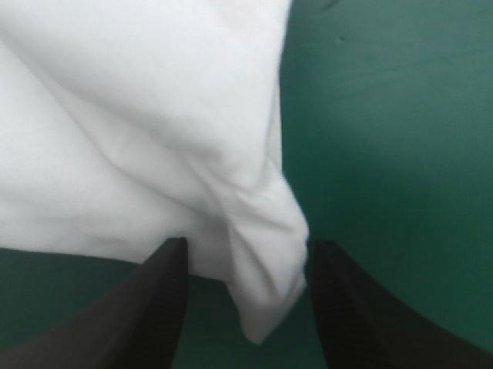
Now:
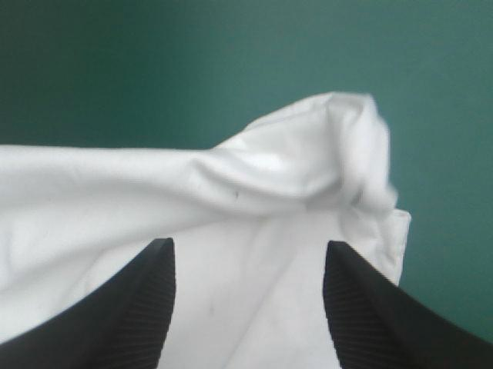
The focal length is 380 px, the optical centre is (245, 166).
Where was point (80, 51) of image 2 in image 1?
out of view
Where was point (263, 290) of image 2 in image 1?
out of view
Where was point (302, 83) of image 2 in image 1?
out of view
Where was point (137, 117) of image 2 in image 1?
out of view
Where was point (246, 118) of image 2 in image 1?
out of view
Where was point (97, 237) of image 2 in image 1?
out of view
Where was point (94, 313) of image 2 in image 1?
on the gripper
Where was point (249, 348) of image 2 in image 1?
out of view
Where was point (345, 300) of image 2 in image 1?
on the gripper
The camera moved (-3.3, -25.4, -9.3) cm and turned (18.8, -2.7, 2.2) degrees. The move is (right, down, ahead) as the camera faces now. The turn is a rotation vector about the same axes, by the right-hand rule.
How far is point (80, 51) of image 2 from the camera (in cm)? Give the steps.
In image 1: out of view, so can't triangulate
Estimated depth ≈ 21.8 cm
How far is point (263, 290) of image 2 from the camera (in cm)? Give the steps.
In image 1: out of view, so can't triangulate
Estimated depth ≈ 20.7 cm
